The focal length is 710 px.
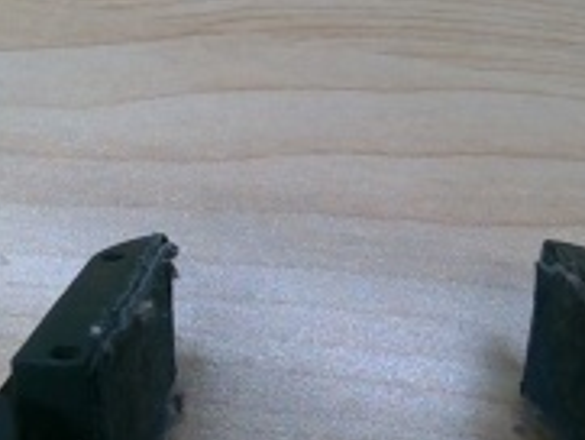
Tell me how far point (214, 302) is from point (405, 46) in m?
0.068

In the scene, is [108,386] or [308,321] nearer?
[108,386]

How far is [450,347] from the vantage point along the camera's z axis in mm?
110

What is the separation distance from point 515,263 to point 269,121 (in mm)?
52

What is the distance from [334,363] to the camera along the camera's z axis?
108mm

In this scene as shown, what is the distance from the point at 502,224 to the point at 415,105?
0.030 meters

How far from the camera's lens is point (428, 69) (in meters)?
0.142

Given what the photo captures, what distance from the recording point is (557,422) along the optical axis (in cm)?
8.7

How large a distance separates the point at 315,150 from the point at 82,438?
0.077 metres

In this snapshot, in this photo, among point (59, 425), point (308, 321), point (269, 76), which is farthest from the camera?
point (269, 76)

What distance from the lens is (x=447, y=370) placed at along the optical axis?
0.108 m

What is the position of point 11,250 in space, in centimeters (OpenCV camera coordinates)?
(-4.7, 0.5, 11.8)

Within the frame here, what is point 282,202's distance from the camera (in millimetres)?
124

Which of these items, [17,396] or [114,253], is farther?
[114,253]

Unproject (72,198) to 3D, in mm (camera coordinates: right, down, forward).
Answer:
(-39, -4, 124)

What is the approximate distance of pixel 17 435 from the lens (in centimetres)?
6.2

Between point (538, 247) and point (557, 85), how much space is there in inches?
1.52

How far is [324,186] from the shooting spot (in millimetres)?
126

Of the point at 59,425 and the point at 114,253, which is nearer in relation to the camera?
the point at 59,425

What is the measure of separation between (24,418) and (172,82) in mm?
86

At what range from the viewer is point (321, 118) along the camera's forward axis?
13.5 cm

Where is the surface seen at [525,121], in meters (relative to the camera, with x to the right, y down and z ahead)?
(0.044, -0.019, 0.135)

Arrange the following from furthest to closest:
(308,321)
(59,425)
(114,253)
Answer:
(308,321), (114,253), (59,425)
